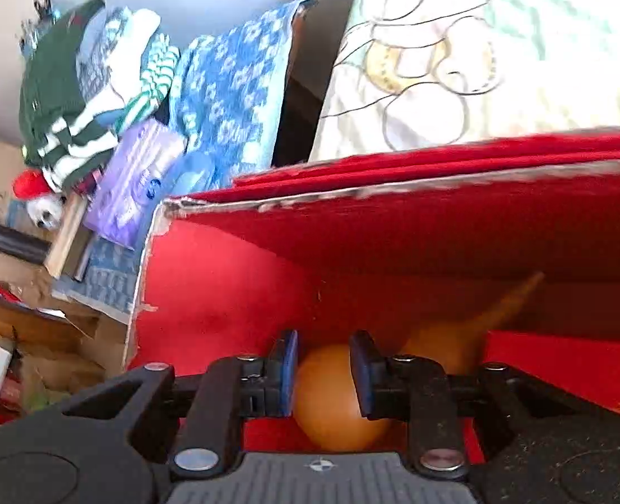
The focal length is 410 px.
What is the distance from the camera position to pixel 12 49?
81.7cm

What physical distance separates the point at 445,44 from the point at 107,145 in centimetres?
49.5

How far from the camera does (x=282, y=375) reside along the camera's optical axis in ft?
0.33

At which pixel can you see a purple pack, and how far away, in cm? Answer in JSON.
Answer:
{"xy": [137, 186], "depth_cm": 49.9}

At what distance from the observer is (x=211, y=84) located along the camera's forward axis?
0.54m

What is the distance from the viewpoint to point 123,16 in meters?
0.54

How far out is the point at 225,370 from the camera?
0.09 metres

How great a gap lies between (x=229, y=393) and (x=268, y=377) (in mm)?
22

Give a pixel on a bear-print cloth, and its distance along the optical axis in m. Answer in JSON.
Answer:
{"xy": [461, 41], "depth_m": 0.275}

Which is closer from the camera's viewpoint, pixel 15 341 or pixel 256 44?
pixel 256 44

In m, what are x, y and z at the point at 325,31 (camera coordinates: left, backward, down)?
(-0.025, -0.628, -0.365)

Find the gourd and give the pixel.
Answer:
(340,401)

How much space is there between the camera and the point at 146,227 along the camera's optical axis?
477mm

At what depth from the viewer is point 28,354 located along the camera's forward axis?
5.877ft

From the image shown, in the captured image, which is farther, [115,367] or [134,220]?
[115,367]

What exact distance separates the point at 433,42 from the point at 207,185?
0.28 m

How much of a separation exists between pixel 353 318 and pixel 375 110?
161mm

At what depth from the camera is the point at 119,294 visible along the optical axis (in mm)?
530

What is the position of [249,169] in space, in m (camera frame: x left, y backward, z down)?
(0.064, -0.429, -0.086)

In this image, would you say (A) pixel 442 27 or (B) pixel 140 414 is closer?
(B) pixel 140 414
